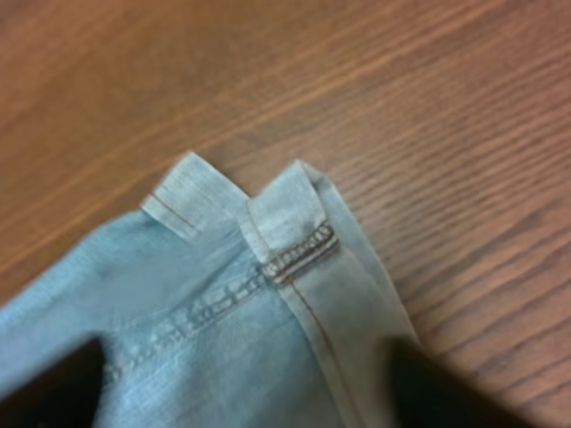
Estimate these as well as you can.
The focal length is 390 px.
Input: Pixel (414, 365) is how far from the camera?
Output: 0.077 meters
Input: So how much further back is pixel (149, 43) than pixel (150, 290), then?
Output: 0.037 meters
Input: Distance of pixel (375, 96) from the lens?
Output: 0.190 meters
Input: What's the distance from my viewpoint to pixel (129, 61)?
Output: 0.214 meters
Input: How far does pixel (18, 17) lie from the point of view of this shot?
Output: 0.233 meters
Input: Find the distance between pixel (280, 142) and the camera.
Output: 0.192 meters
